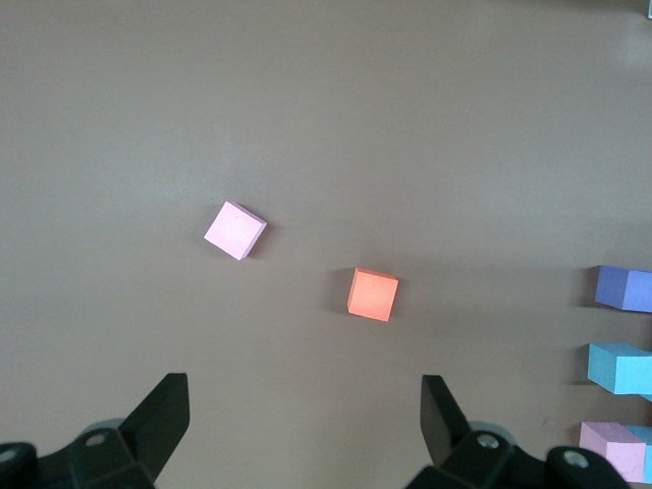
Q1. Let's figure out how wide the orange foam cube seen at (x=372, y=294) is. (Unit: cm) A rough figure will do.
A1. Around 6 cm across.

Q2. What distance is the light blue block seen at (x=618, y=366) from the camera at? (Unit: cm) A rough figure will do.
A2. It's about 58 cm away.

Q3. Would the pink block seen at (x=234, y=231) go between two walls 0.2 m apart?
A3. yes

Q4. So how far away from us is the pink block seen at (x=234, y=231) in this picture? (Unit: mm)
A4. 563 mm from the camera.

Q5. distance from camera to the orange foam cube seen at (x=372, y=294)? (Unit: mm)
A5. 570 mm.

